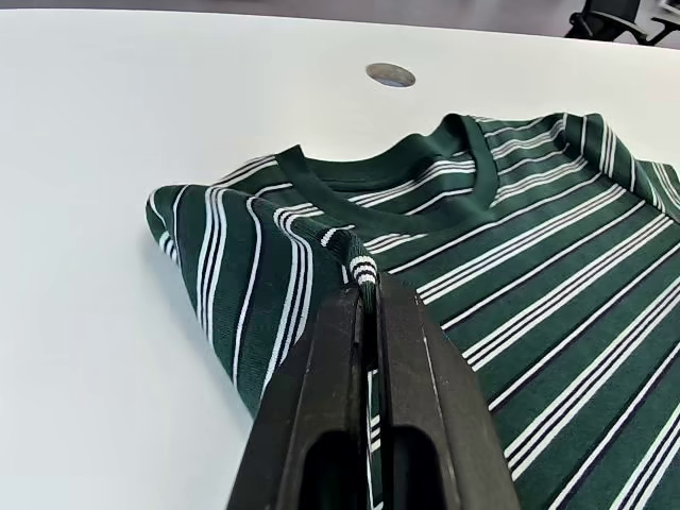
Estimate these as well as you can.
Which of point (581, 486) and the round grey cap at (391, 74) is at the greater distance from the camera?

round grey cap at (391, 74)

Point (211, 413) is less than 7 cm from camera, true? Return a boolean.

False

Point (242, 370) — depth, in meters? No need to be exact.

0.13

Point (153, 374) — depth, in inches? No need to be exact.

6

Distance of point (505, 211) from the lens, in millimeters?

233

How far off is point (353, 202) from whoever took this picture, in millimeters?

215

